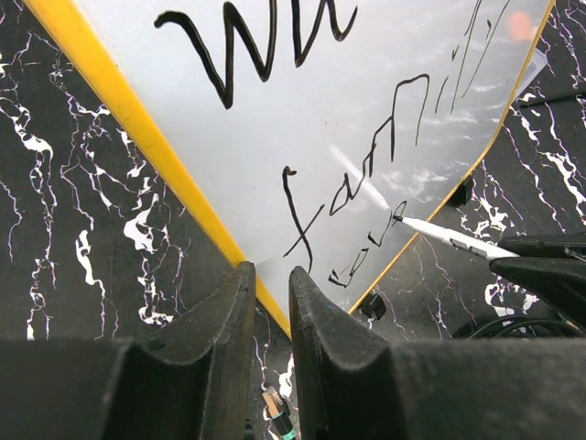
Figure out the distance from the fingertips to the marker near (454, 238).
~16.3cm
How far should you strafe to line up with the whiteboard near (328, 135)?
2.3cm right
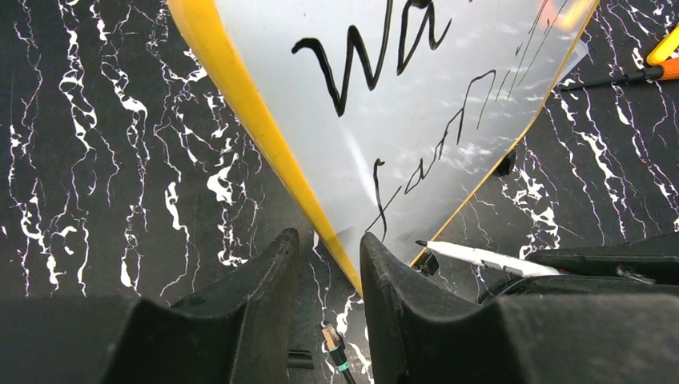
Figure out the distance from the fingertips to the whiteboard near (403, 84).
~7.0cm
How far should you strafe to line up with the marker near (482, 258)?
9.1cm right
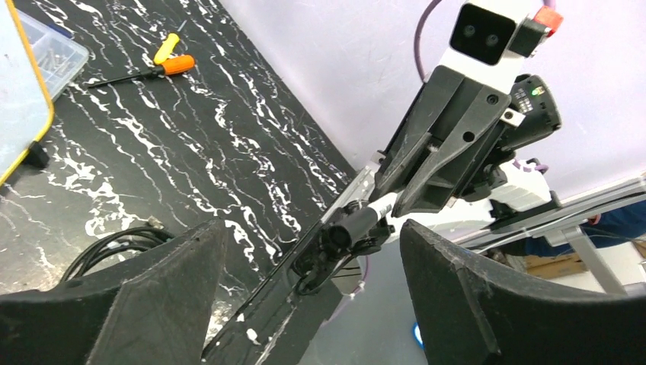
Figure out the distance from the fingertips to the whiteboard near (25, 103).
~38.1cm
